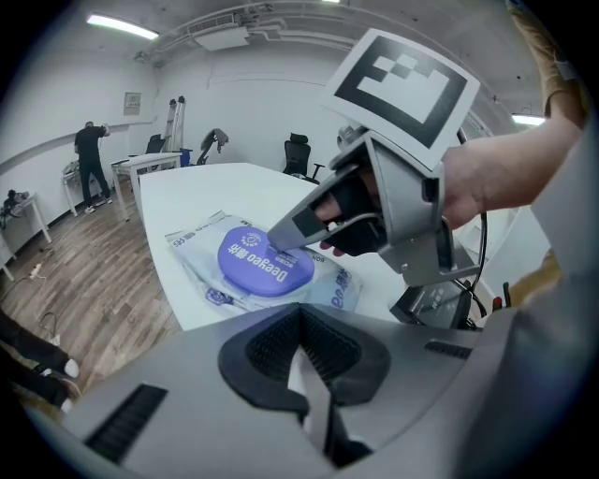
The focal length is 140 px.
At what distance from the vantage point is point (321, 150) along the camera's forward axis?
2.325 meters

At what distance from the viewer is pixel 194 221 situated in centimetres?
20.9

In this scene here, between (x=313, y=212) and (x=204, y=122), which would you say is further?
(x=204, y=122)

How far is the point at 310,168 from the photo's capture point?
2537mm

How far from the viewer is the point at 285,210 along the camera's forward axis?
0.322 metres

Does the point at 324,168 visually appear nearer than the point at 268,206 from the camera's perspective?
No

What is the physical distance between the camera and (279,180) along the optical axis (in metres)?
0.568

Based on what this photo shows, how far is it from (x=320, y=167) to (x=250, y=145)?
1.430 meters

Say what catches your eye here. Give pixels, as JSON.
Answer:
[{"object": "lid", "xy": [263, 265]}]

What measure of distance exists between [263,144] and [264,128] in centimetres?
30.0

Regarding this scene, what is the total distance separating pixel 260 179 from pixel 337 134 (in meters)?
2.420

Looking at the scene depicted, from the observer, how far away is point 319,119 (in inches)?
80.01

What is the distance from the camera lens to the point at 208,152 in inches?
96.86

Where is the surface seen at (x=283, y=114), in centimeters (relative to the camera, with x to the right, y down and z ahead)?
(-26.6, -218.2, 203.9)

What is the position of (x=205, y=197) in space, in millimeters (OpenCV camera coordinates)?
(-220, -93, 295)

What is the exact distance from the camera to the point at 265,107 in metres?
1.975

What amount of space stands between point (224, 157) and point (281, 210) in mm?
3114

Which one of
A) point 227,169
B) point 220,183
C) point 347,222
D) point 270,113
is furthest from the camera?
point 270,113
